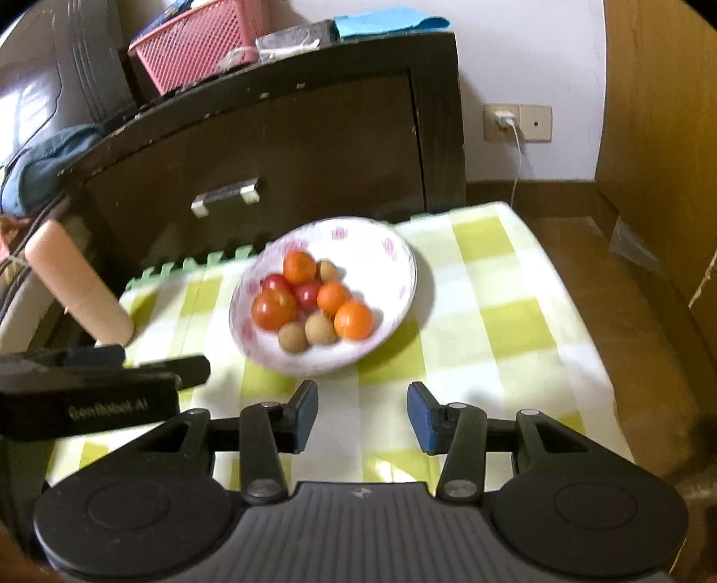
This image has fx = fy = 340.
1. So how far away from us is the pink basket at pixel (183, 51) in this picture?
roughly 0.389m
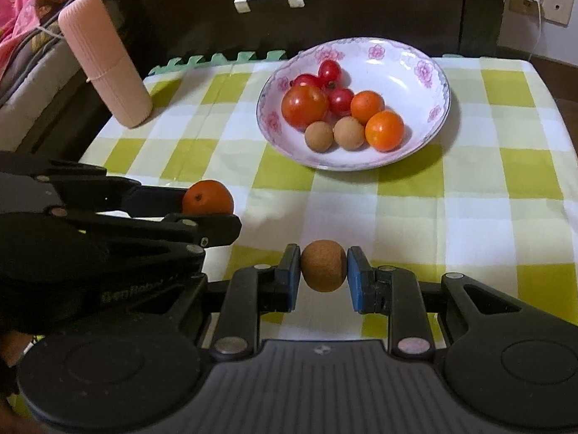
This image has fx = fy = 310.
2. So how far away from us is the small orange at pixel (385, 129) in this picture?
roughly 0.250m
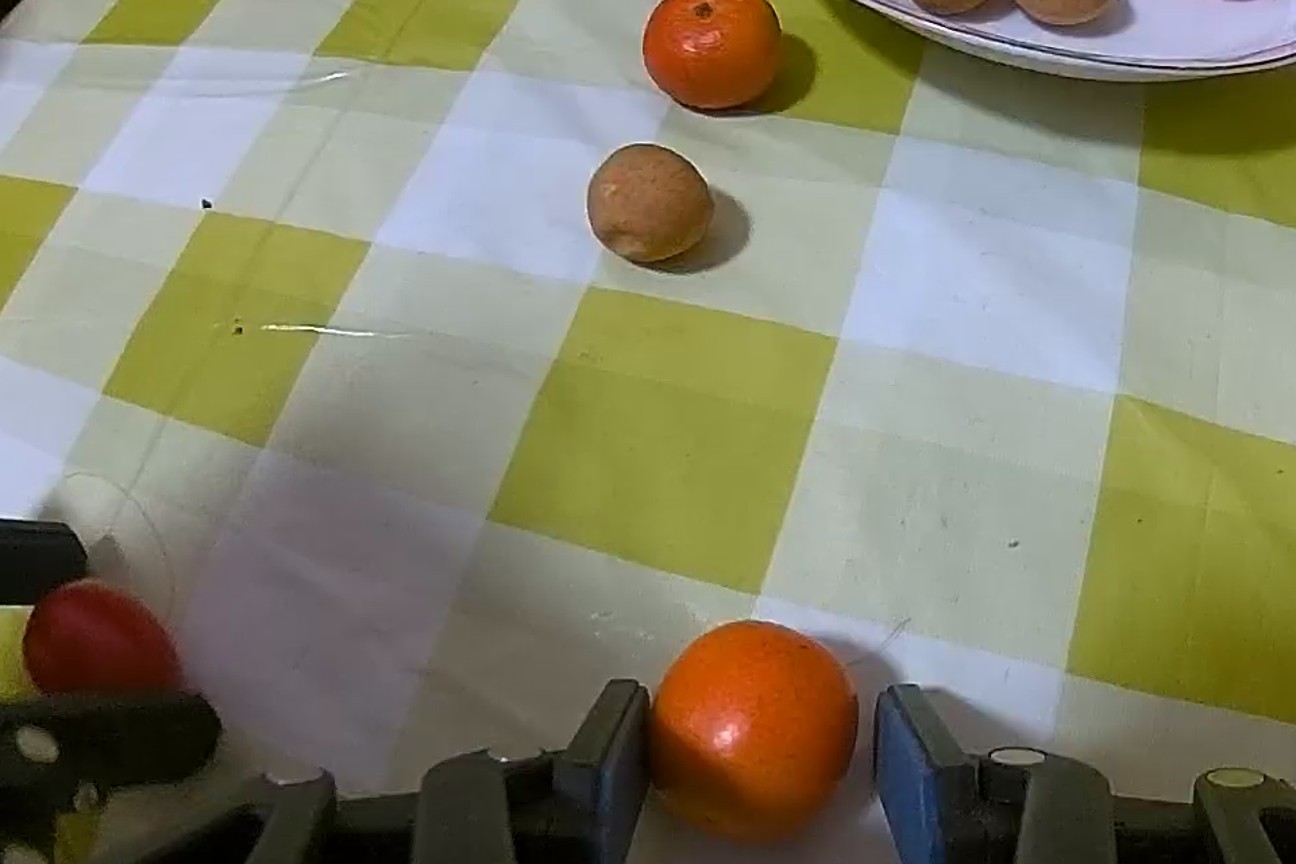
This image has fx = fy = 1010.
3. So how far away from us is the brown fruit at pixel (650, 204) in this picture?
roughly 0.198m
